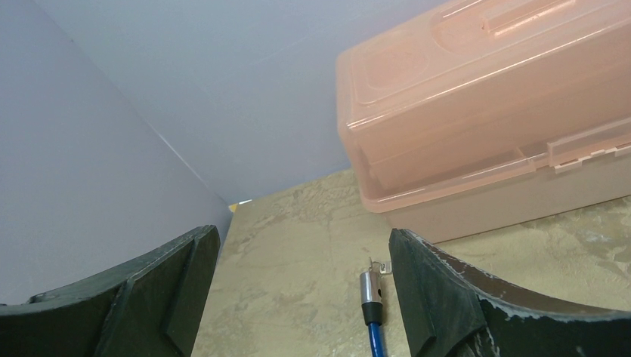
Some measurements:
[request] Tell me which of pixel (357, 21) and pixel (155, 109) is more distant from the lens. Answer in a sentence.
[reply] Looking at pixel (357, 21) and pixel (155, 109), the one further back is pixel (155, 109).
[request] Tell me which of pixel (271, 152) and pixel (394, 75) is more distant from the lens. Answer in a sentence.
[reply] Looking at pixel (271, 152) and pixel (394, 75), the one further back is pixel (271, 152).
[request] Tell me which of pixel (542, 35) and pixel (361, 26) is more distant from the lens. Answer in a sentence.
[reply] Looking at pixel (542, 35) and pixel (361, 26), the one further back is pixel (361, 26).
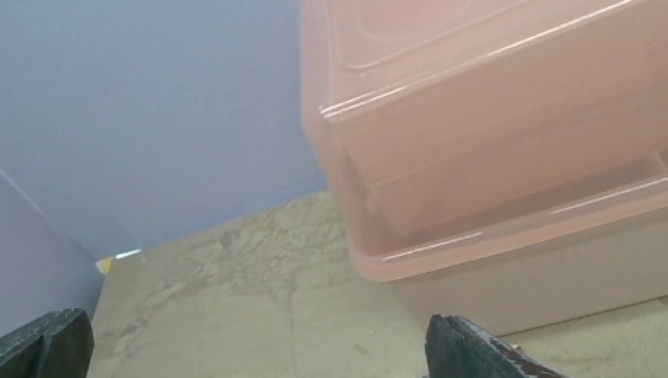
[request] Tell me which of pixel (208, 93) and pixel (88, 226) is more distant from the lens. Answer in a sentence.
[reply] Looking at pixel (208, 93) and pixel (88, 226), the one further back is pixel (88, 226).
[request] Tell me which of pixel (181, 183) and pixel (625, 137) is more distant from the lens. Answer in a sentence.
[reply] Looking at pixel (181, 183) and pixel (625, 137), the one further back is pixel (181, 183).
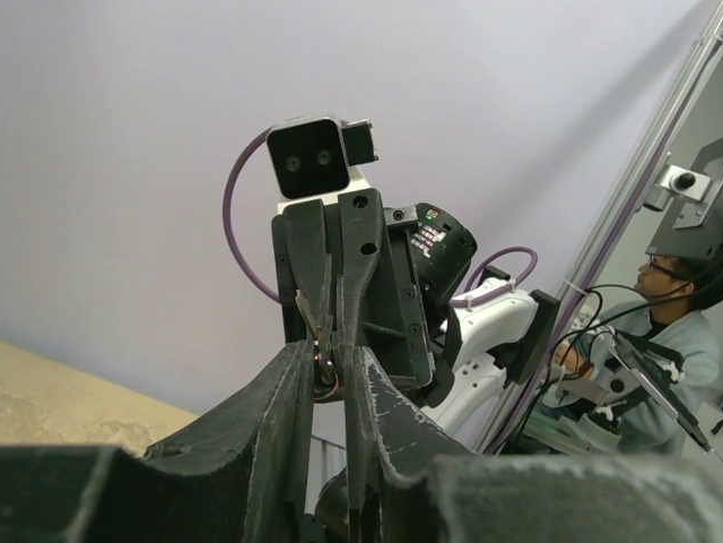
[request] Tell me which of pixel (449, 411) and pixel (707, 361) is more distant from the lens. Answer in a sentence.
[reply] Looking at pixel (449, 411) and pixel (707, 361), the one further back is pixel (707, 361).
[request] Tell me which of pixel (132, 326) and pixel (277, 238) is more distant from the lens. Answer in a sentence.
[reply] Looking at pixel (132, 326) and pixel (277, 238), the one further back is pixel (132, 326).
